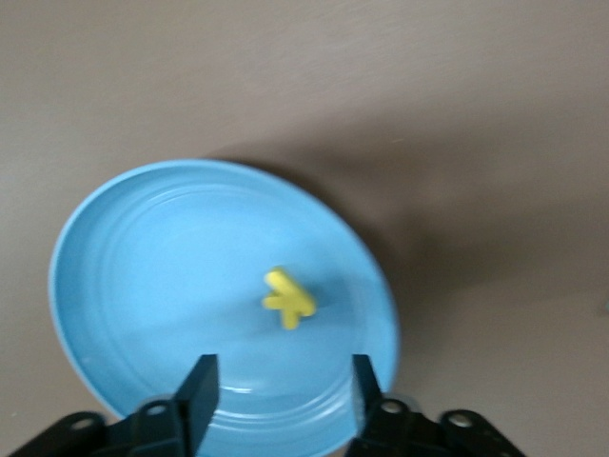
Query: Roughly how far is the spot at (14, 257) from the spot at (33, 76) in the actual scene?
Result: about 0.116 meters
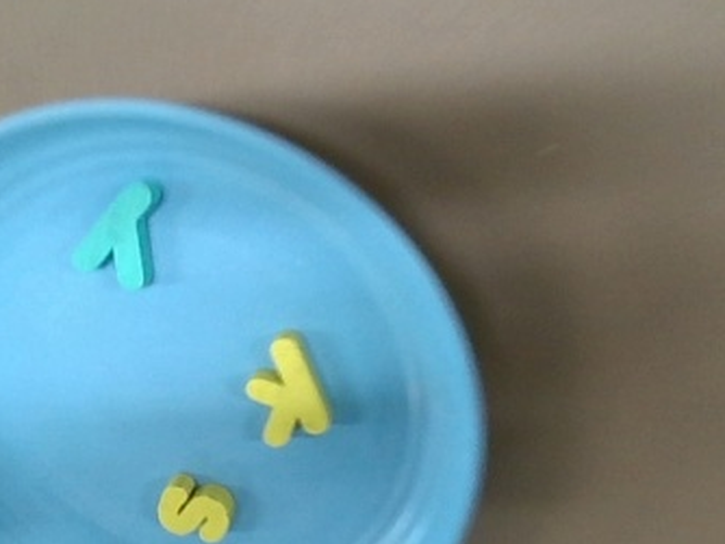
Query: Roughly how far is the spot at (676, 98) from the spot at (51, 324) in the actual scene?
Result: about 0.195 meters
